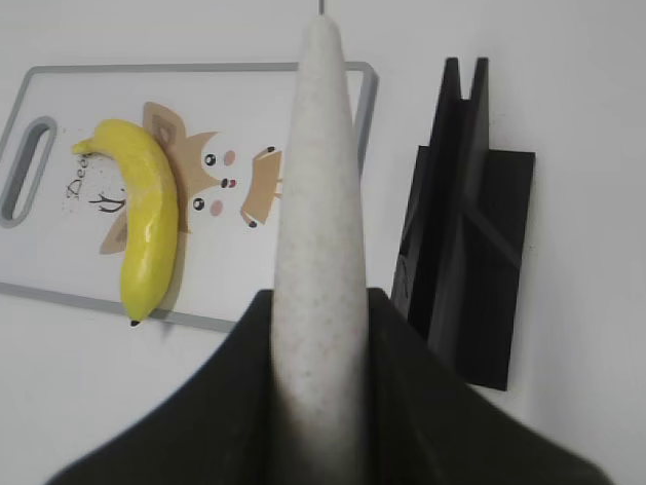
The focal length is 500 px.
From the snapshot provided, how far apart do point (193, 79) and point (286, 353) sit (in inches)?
15.46

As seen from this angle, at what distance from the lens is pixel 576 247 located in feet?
1.017

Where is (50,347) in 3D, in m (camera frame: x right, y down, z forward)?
(-0.219, 0.085, 0.415)

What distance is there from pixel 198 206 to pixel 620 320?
0.979 feet

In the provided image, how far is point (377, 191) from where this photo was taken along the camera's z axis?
0.361 m

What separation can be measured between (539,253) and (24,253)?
41.6cm

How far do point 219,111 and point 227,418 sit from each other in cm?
37.7

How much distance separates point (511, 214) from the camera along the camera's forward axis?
32.2 cm

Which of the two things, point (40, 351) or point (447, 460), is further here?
point (40, 351)

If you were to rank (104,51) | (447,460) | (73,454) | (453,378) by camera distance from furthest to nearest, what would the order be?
(104,51) > (73,454) > (453,378) > (447,460)

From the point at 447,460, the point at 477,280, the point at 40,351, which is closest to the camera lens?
the point at 447,460

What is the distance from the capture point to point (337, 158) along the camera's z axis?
0.352 ft

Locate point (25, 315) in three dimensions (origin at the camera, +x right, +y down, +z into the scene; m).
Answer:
(-0.250, 0.061, 0.431)

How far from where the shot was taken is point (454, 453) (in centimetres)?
6.1

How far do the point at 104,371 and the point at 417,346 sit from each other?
36.4 cm

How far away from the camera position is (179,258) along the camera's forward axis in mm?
392

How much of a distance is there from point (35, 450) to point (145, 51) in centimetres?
34.7

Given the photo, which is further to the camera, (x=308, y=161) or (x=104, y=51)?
(x=104, y=51)

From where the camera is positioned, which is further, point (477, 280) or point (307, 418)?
point (477, 280)

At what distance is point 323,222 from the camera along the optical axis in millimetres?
99

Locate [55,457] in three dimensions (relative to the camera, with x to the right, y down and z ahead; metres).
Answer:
(-0.200, 0.161, 0.389)

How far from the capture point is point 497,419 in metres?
0.070

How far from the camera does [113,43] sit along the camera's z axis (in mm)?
481
